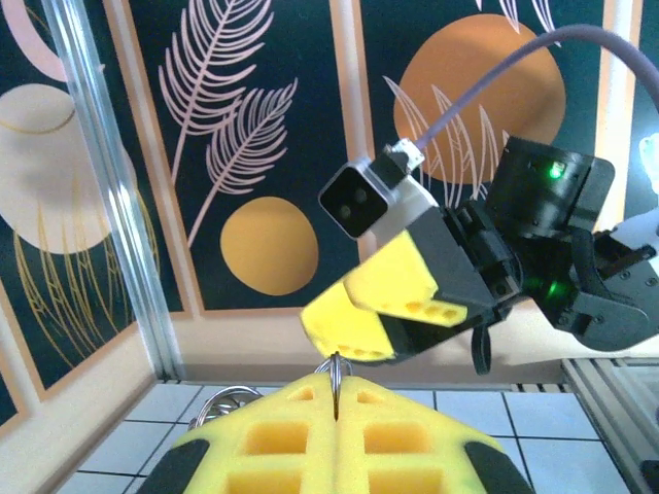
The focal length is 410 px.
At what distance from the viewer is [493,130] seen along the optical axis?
1.917ft

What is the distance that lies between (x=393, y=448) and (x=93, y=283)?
2.350 ft

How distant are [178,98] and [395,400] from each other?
684mm

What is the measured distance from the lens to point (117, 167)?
27.40 inches

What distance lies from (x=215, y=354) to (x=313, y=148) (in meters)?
0.449

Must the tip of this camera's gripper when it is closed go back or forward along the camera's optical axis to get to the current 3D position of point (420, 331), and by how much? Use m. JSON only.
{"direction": "forward", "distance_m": 0.154}

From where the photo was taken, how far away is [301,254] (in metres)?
0.705

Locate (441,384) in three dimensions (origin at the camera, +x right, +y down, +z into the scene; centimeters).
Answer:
(19.6, 23.3, 69.9)

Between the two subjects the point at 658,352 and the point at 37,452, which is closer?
the point at 37,452

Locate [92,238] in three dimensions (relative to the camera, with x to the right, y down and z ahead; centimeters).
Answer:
(-39.1, -1.8, 67.2)

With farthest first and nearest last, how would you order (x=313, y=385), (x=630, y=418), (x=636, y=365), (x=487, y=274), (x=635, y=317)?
(x=636, y=365), (x=630, y=418), (x=635, y=317), (x=487, y=274), (x=313, y=385)

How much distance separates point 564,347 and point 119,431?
73.0cm

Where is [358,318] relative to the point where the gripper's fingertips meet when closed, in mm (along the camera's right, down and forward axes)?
(17, 6, 142)

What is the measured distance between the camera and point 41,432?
1.835 ft

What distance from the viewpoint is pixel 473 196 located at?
0.620 meters

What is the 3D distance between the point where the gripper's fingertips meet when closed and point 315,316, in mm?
124

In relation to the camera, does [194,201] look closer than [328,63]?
No

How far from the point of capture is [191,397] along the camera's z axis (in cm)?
69.8

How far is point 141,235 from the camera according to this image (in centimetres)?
73.8

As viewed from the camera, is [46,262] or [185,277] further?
[185,277]

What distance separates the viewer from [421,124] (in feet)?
1.967

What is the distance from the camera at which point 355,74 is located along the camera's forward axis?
59.4cm

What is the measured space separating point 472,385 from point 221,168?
1.836ft

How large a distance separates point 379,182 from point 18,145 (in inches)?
21.66

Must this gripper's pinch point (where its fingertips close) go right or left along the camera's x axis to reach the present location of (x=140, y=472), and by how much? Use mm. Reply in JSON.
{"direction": "left", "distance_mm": 256}

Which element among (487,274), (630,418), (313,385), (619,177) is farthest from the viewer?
(619,177)

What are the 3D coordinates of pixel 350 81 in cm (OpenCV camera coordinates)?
(3.4, -24.7, 59.8)
